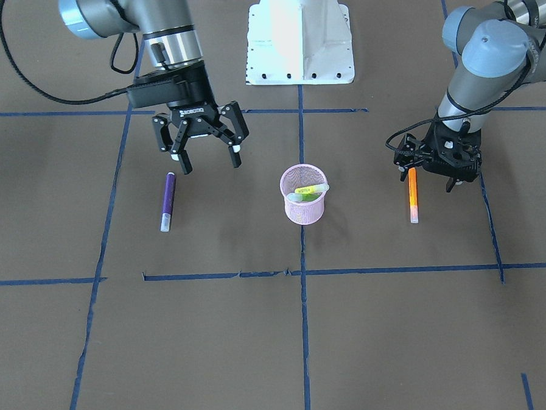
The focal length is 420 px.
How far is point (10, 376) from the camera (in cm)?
73.8
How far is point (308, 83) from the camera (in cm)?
102.6
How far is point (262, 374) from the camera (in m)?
0.754
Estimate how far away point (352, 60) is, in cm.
105.5
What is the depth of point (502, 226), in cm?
89.3
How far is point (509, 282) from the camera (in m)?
0.844
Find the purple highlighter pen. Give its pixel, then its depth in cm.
(169, 194), 88.2 cm
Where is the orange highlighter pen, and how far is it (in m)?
(412, 172), 0.930 m
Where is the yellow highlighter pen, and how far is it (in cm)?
(310, 189), 83.4 cm
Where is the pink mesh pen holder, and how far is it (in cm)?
(296, 176), 85.9 cm
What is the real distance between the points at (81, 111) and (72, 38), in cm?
24.0
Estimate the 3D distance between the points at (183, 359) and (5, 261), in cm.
41.1
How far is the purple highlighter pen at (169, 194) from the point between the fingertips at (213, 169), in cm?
21.7
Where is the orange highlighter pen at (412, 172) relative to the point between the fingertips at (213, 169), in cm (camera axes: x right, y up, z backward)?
38.0, 2.0, -21.2
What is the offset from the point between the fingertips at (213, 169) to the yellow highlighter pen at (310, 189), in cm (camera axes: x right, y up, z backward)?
15.9, -2.6, -11.6
